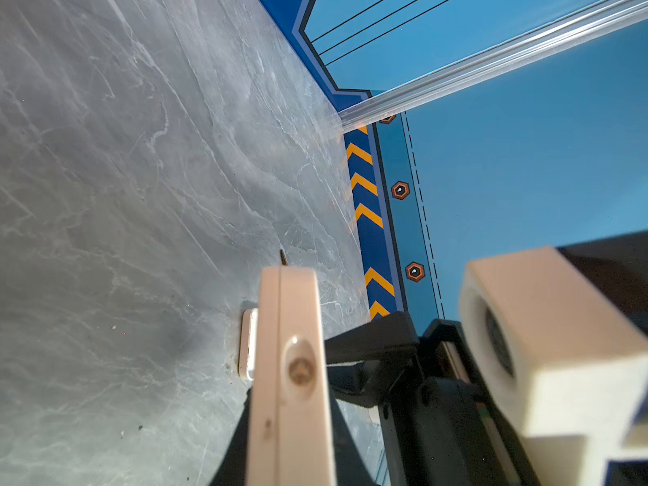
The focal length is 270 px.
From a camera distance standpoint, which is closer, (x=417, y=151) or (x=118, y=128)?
(x=118, y=128)

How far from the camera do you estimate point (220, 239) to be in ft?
0.741

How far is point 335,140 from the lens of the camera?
627mm

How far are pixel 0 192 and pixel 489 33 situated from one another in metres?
0.788

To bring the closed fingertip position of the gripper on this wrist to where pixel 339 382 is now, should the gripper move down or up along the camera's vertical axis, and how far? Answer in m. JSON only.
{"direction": "down", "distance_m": 0.027}

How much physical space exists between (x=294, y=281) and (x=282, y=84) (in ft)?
1.339

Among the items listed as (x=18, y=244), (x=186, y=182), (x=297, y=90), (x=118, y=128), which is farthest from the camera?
(x=297, y=90)

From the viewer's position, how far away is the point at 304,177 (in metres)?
0.422

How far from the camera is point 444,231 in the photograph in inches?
27.18

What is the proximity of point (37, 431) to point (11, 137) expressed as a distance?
12.4 cm

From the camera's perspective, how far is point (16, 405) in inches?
3.89

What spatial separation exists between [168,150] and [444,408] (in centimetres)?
22.0

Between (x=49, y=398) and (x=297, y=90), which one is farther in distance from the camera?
(x=297, y=90)

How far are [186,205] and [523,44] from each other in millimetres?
767

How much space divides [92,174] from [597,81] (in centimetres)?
85.3

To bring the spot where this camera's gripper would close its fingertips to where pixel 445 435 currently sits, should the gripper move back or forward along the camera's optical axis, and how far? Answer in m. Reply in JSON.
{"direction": "forward", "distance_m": 0.024}

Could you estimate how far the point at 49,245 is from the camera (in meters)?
0.116

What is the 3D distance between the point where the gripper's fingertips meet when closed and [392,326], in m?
0.068

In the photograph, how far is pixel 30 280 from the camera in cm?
10.8

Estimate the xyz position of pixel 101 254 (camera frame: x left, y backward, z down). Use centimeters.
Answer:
(12.4, -13.7, 0.6)

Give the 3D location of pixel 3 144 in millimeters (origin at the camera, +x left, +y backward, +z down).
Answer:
(144, -104, -41)

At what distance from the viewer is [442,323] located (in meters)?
0.149

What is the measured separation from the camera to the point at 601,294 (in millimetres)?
63

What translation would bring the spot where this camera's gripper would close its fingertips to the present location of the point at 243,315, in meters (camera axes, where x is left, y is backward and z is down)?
(0.061, -0.145, 0.011)

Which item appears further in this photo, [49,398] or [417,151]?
[417,151]

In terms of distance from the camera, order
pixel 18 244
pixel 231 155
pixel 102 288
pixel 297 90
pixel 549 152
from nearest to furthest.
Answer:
pixel 18 244 < pixel 102 288 < pixel 231 155 < pixel 297 90 < pixel 549 152

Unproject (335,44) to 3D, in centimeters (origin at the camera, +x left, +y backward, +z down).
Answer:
(-2.0, -53.9, -36.8)
